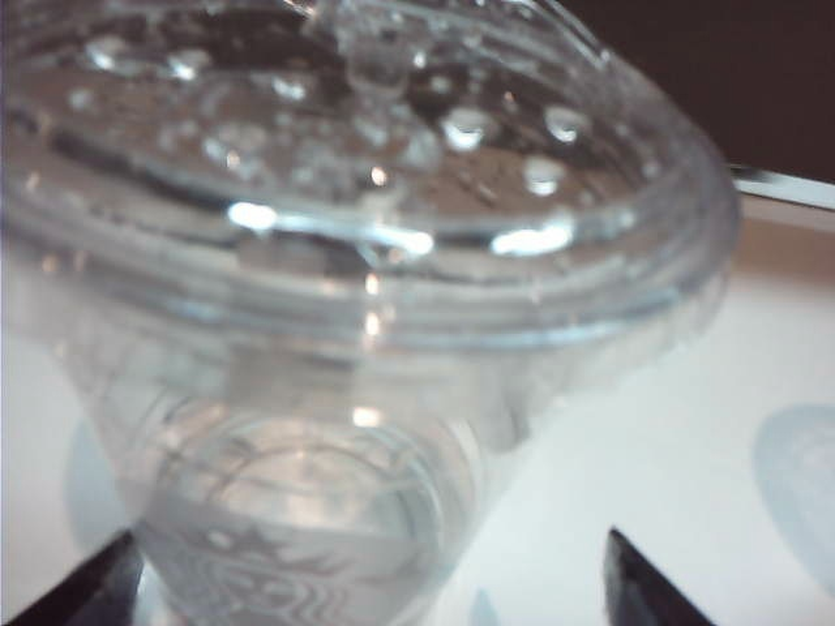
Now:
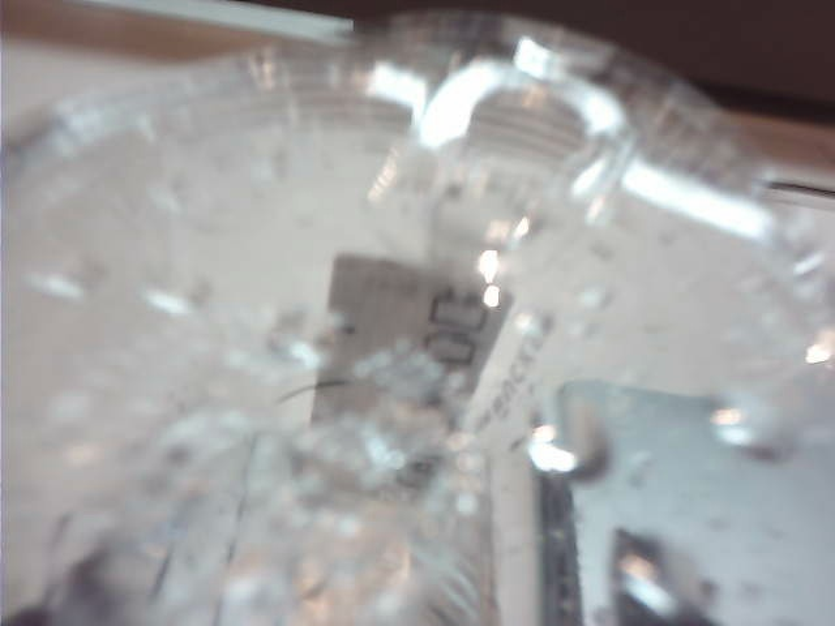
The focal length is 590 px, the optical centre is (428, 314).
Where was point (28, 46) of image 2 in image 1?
out of view
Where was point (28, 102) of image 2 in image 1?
out of view
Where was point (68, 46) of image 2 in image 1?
out of view
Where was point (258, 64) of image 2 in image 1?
out of view
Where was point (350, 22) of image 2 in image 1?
out of view
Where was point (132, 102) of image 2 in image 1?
out of view
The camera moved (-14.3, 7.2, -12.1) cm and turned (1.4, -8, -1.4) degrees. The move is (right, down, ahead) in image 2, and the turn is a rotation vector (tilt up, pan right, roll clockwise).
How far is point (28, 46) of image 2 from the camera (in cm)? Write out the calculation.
In image 1: out of view, so can't triangulate
Estimated depth ≈ 41.6 cm
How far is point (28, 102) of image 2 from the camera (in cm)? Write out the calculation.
In image 1: out of view, so can't triangulate
Estimated depth ≈ 34.8 cm
